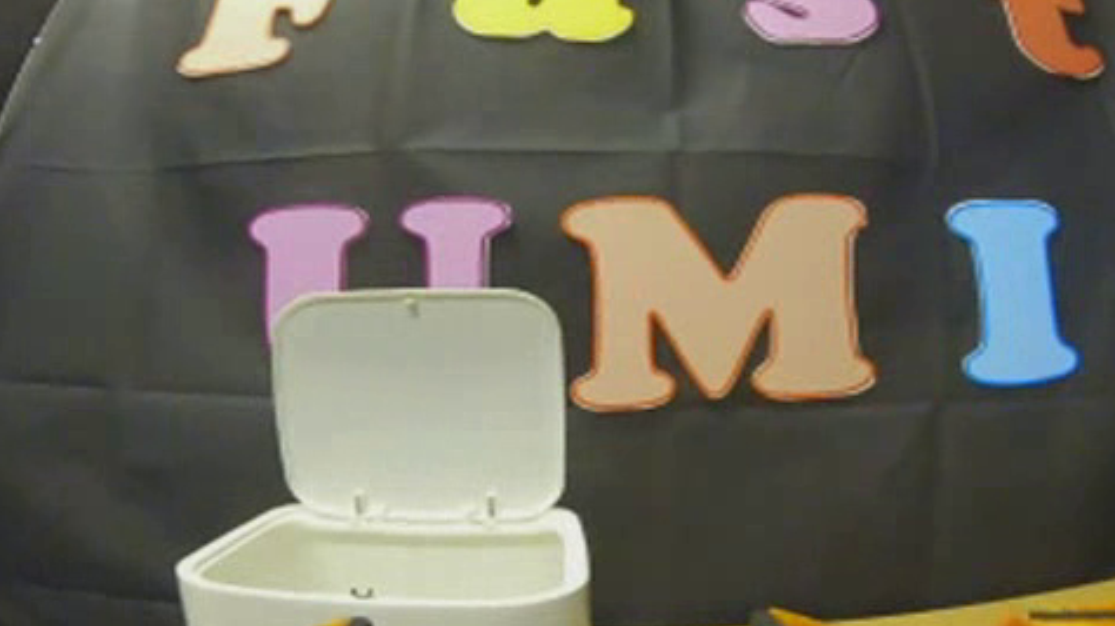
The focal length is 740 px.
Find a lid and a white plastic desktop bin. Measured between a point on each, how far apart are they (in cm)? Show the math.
Lid: at (417, 368), depth ≈ 48.6 cm
White plastic desktop bin: at (426, 544), depth ≈ 49.7 cm
Difference across the image ≈ 14.3 cm
Depth difference = 49.7 − 48.6 = 1.1 cm
Distance = √(difference across the image² + depth difference²) = √(14.3² + 1.1²) = 14.3 cm
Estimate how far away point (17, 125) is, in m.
0.896
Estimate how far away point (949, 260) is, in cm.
79.8
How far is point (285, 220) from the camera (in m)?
0.863
